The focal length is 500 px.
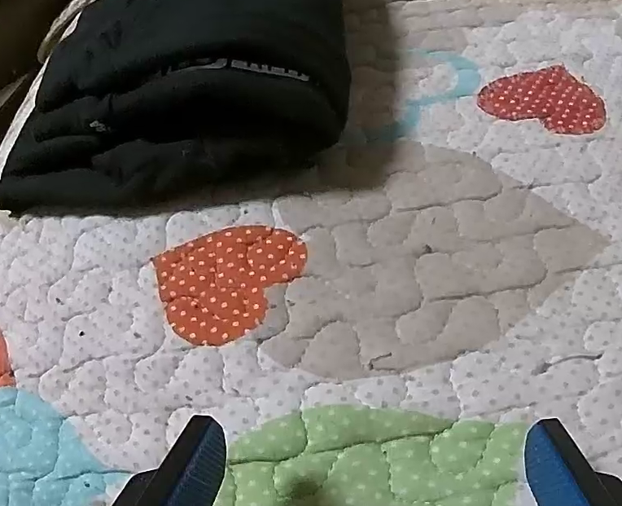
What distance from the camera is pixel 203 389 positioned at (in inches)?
6.40

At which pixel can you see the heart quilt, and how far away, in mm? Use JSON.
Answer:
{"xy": [447, 250], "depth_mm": 181}

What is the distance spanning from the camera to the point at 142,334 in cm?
18.1

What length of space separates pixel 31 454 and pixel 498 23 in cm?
32.6

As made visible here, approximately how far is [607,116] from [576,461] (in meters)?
0.188

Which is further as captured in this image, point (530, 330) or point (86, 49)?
point (86, 49)

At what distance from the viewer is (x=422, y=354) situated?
0.508ft

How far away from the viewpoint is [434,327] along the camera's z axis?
161 millimetres

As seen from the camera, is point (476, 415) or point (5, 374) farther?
point (5, 374)

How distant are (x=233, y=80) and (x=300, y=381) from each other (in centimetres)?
11.4

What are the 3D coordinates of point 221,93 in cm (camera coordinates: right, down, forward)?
(-3.6, -6.2, 18.6)

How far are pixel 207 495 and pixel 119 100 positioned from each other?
16.4cm

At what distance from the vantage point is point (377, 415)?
0.145 meters

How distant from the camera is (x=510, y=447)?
12.9cm

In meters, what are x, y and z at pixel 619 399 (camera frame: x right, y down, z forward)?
(0.096, 0.045, 0.130)

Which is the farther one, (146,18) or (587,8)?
(587,8)

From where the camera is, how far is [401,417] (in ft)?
0.469

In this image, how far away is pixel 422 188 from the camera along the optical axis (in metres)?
0.202
